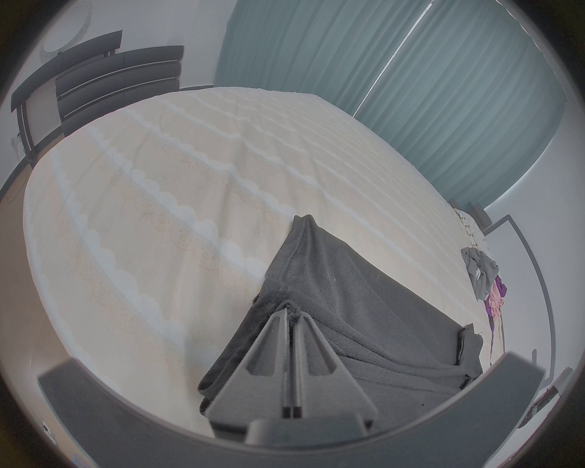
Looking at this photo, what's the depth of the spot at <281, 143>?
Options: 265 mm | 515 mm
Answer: 265 mm
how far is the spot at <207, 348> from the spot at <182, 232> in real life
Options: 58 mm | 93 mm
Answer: 93 mm
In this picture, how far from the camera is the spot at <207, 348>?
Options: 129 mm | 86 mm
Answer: 86 mm
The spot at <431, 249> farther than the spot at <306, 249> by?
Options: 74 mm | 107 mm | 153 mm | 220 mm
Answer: 153 mm
